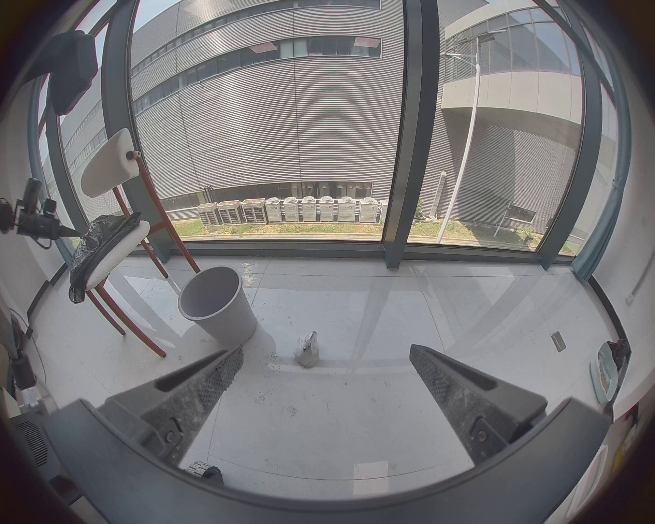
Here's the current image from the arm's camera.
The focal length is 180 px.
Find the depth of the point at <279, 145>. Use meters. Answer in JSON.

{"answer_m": 0.687}

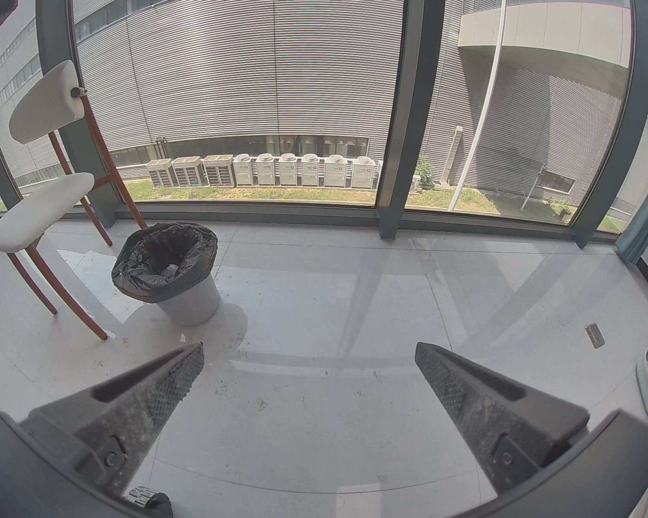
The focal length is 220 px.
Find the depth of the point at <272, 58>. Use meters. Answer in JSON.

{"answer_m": 0.585}

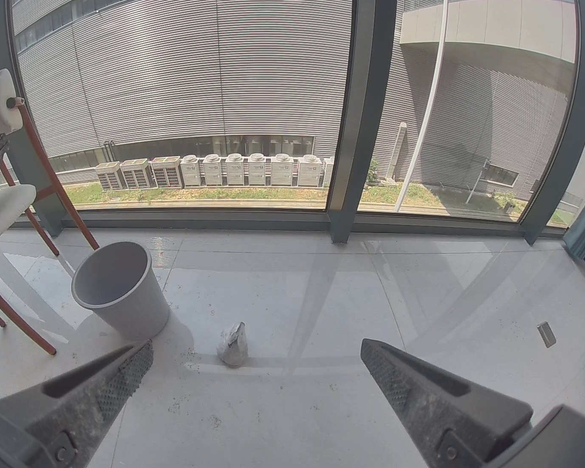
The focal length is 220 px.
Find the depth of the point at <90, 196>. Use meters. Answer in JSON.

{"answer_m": 0.834}

